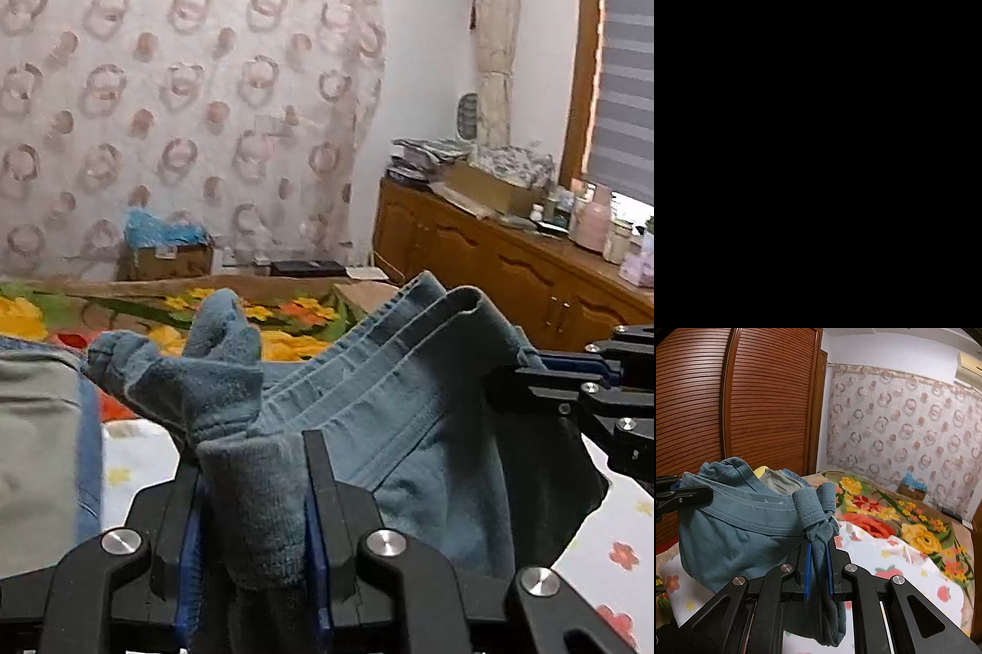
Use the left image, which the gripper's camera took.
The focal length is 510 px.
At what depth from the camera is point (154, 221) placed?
1853 mm

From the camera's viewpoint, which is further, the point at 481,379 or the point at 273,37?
the point at 273,37

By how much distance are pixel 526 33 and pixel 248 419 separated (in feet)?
7.82

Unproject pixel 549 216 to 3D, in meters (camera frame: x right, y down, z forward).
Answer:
(0.891, -0.429, 1.860)

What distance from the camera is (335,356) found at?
0.17 meters

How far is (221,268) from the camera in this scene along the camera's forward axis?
2.05m

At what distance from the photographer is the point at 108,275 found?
1.88 metres

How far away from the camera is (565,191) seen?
1.86 metres

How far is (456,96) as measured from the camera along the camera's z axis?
7.396ft

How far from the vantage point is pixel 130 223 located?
6.027ft

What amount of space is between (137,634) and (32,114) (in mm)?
1933

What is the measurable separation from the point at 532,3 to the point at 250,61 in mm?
1282

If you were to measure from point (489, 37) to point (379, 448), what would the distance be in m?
2.29

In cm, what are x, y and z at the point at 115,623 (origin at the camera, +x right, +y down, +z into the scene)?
(-2.9, 4.3, 5.9)

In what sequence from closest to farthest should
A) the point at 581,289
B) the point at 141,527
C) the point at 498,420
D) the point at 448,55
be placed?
the point at 141,527 → the point at 498,420 → the point at 581,289 → the point at 448,55

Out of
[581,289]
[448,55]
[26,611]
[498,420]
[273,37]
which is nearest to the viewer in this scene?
[26,611]

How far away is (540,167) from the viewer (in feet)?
6.20

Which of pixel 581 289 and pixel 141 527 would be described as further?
pixel 581 289

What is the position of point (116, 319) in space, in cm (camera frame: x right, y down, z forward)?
(-49.0, -1.9, 112.3)

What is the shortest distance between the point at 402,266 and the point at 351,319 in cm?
93.0

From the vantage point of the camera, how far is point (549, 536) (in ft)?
0.53

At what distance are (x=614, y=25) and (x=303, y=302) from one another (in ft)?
5.60

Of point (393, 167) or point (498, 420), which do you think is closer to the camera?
point (498, 420)
